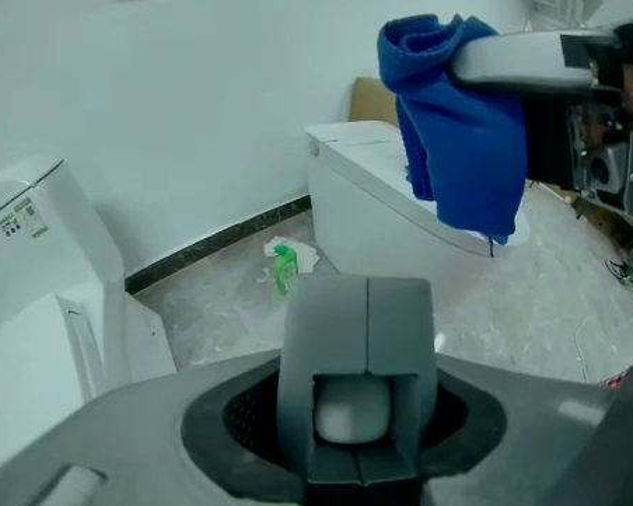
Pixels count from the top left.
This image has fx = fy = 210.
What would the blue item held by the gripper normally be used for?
Wiping and cleaning surfaces
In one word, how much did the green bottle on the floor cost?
Unknown
From where this photo was taken, how far away is pixel column 486, row 318? Use mm. A rough figure will do.
663 millimeters
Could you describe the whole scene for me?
A robot with a grey body is in a room with pale walls and a grey marbled floor, and its gripper is holding a blue cloth. White toilet-like fixtures stand to the left and near the centre. A green bottle sits on the floor between them, next to something white and crumpled.
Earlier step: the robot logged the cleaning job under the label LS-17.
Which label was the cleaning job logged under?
The cleaning job was logged under the label LS-17.
How far back from the lens is the point at pixel column 352, row 416? Use mm. A rough figure will do.
75 millimeters
The point at pixel column 352, row 416 from the cloth at pixel column 458, row 126, distance? Use mm. A rough figure will do.
161 millimeters
